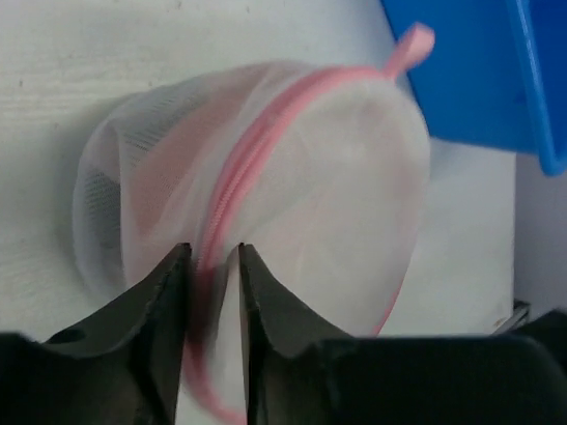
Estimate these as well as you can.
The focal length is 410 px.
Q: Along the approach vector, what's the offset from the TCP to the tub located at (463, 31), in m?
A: Approximately 0.241 m.
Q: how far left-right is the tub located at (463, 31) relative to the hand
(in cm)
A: 20.0 cm to the right.
